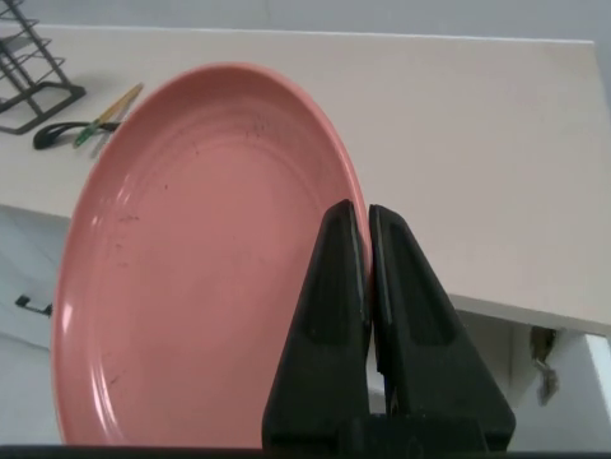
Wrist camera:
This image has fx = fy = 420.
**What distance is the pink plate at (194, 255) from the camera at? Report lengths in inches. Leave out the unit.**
7.1

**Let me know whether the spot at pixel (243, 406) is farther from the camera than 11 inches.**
No

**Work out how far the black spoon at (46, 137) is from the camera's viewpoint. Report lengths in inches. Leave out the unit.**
26.2

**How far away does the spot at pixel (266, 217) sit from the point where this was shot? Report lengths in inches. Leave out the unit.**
6.2

